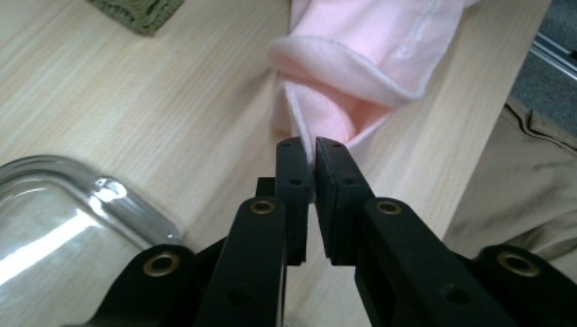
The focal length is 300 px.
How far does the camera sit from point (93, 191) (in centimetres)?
13.0

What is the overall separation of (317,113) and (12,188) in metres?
0.14

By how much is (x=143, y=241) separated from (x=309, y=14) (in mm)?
139

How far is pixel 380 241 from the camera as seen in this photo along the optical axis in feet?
0.21

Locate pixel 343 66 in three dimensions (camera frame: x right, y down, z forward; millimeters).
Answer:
(22, -39, 119)

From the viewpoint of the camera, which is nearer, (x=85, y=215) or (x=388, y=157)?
(x=85, y=215)

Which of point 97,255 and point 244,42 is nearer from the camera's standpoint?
point 97,255

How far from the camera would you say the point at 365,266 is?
7.7 centimetres

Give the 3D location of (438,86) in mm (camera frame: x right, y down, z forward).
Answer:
(84, -43, 165)

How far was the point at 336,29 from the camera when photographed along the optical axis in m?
0.16

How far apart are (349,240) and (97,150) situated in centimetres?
12.1

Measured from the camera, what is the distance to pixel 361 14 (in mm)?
160

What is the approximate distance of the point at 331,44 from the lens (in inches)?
4.53

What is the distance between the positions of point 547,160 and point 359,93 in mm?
166

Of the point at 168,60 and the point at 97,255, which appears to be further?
the point at 168,60

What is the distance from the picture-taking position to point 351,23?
15.8cm

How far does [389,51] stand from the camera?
0.16m
